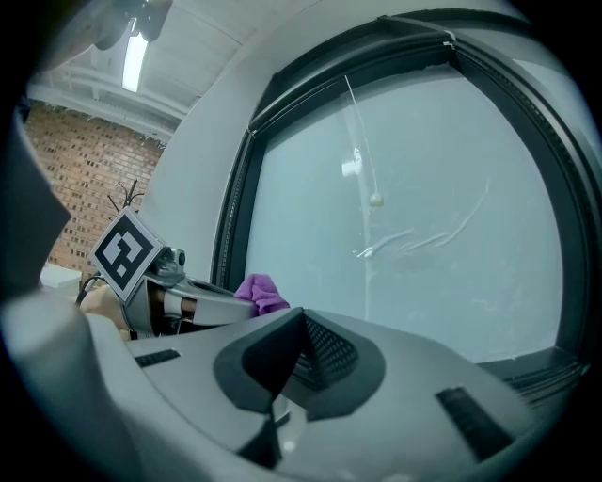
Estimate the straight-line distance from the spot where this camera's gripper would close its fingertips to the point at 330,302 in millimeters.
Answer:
183

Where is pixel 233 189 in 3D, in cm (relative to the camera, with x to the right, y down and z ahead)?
(-25.0, -18.0, 47.6)

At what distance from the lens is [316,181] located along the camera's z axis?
0.350 metres

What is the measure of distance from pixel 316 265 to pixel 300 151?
14.27 inches

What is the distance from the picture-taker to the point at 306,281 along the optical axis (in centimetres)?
30.9

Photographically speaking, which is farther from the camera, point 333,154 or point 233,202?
point 233,202

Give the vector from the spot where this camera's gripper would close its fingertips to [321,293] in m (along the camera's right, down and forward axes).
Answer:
(0.046, 0.059, 0.173)

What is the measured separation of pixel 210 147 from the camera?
46.1 centimetres

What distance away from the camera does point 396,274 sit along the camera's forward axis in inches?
8.00

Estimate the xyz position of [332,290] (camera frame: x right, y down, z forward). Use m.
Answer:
(0.060, 0.101, 0.267)

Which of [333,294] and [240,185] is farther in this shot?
[240,185]

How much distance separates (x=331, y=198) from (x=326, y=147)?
0.167m

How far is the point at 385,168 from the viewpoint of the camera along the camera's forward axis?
0.245 metres

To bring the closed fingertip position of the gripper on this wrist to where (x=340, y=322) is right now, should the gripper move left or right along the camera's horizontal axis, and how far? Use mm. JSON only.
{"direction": "right", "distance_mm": 31}

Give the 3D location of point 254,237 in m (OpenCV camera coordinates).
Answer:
(-0.163, -0.004, 0.472)

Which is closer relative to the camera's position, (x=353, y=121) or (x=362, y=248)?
(x=362, y=248)

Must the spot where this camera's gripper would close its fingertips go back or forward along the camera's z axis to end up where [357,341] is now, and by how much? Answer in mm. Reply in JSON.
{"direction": "back", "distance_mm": 48}

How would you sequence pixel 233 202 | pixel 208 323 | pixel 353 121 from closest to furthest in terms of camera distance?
pixel 208 323 < pixel 353 121 < pixel 233 202

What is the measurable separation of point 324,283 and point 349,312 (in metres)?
0.073

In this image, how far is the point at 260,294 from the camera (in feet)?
0.525

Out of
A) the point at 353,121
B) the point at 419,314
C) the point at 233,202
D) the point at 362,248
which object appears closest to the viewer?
the point at 419,314

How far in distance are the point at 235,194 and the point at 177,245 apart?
267mm

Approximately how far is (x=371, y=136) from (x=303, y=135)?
250 mm

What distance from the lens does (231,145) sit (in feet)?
1.728

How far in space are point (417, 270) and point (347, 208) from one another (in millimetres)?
173

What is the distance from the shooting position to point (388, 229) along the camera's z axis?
0.224 metres

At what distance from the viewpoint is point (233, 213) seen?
46.1cm
